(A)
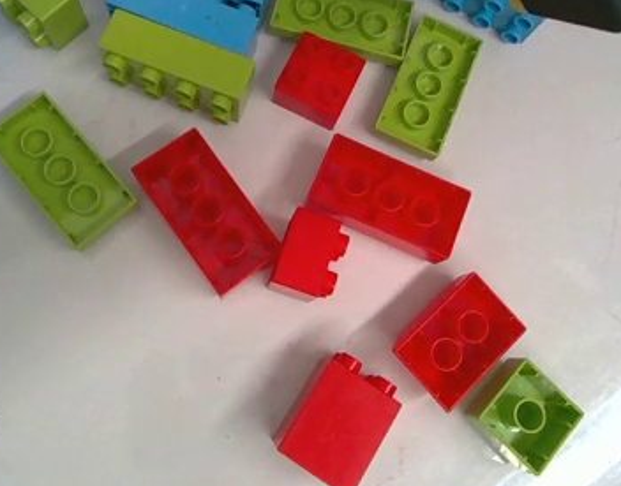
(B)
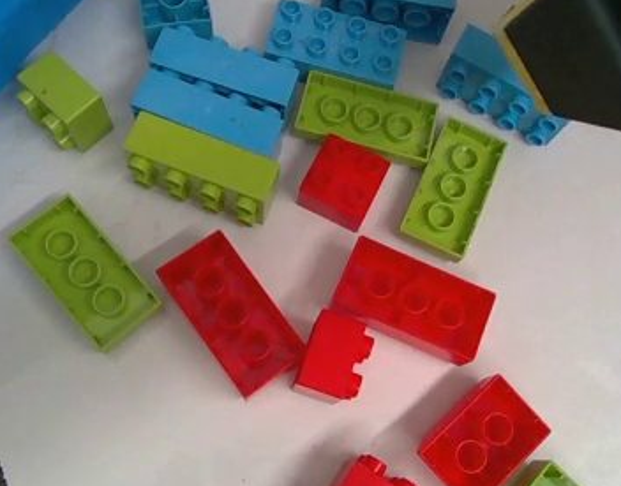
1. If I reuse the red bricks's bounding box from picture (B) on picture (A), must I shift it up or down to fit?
Up
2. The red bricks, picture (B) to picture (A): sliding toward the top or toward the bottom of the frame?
Toward the top
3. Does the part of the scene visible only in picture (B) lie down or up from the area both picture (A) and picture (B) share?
Up
